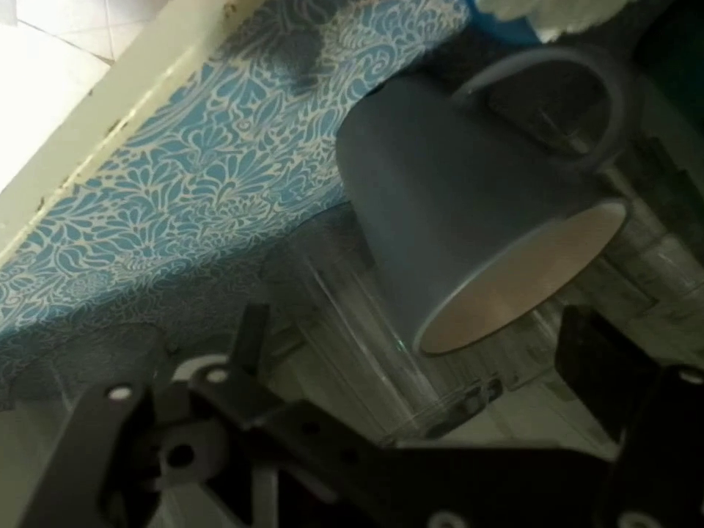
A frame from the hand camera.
Please tell me the depth of point (135, 105) as seen from the camera. -> 170 millimeters
Find out if point (541, 104) is farther than 700 millimeters from the camera
(yes/no) -> no
Which is closer to the camera if you compare point (180, 170) and point (196, 70)? -> point (196, 70)
